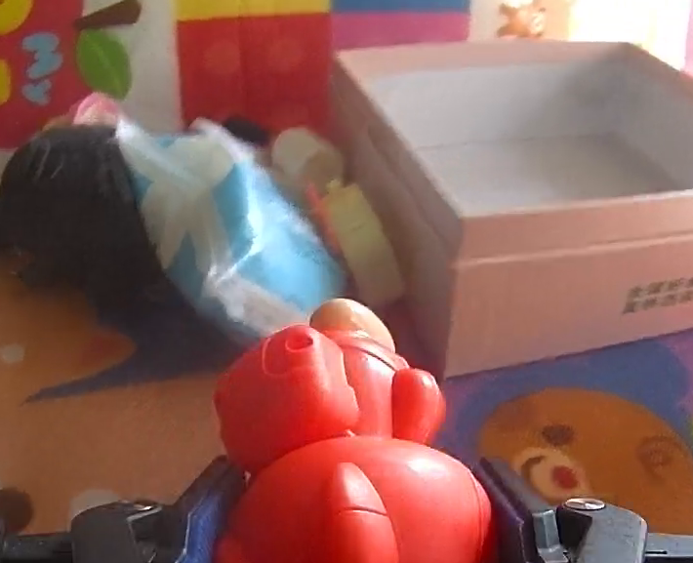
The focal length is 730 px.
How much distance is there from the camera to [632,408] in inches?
10.08

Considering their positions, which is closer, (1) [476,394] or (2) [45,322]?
(1) [476,394]

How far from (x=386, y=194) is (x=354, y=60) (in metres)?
0.116

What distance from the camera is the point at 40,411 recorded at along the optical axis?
0.256m

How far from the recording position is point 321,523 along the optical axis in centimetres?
10.3

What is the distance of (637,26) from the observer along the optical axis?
509 mm

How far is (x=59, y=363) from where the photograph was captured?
0.277 m

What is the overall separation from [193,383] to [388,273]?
0.086 metres

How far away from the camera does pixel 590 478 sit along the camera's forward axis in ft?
0.753

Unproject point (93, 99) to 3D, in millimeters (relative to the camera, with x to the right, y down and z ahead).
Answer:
(-140, -101, 379)

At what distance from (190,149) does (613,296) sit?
17.1 centimetres

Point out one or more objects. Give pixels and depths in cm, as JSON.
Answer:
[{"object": "blue-white plastic packet", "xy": [215, 227], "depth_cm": 24.5}]

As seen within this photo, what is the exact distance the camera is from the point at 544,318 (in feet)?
0.863

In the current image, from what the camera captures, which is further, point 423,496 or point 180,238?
point 180,238

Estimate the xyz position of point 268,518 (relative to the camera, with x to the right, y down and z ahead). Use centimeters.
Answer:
(-1.2, 3.7, 11.0)

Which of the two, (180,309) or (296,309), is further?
(180,309)

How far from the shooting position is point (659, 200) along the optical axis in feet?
0.810

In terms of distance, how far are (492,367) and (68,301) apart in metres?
0.185
